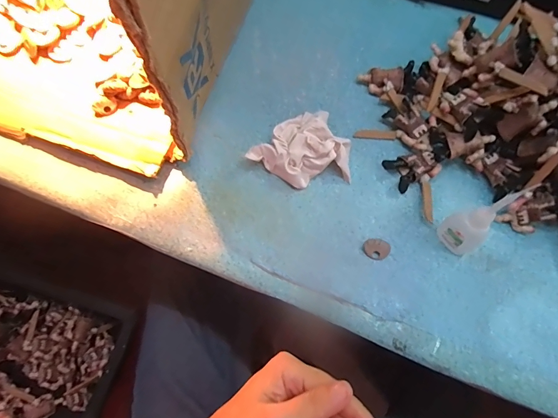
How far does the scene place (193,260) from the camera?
33.0 cm

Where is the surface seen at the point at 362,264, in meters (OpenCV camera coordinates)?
(0.079, 0.052, 0.335)

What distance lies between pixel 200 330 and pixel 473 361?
0.361 meters

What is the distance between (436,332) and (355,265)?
0.091 m

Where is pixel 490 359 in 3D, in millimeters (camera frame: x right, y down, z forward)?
(185, 132, 309)

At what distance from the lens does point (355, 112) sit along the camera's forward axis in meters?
0.392

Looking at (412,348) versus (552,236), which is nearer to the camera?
(412,348)

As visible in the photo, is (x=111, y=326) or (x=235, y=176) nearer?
(x=235, y=176)

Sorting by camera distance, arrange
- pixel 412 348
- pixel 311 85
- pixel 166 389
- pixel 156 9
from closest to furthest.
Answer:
pixel 156 9, pixel 412 348, pixel 311 85, pixel 166 389

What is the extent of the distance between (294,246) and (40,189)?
25.6cm

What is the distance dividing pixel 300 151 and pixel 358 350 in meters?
0.521

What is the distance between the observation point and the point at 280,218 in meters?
0.346

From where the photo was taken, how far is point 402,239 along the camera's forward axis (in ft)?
1.126

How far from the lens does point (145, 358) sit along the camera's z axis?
0.509 meters

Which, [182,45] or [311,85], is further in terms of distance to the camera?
[311,85]

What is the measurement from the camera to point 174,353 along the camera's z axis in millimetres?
509

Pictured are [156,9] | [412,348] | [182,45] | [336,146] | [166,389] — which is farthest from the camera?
[166,389]

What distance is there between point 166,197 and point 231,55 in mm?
184

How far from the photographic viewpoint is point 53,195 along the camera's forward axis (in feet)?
1.134

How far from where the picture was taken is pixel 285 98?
39.2 cm

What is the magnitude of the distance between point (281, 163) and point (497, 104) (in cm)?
21.8

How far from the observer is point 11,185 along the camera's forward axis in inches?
13.51

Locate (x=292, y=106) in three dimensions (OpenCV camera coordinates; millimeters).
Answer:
(15, -114, 390)
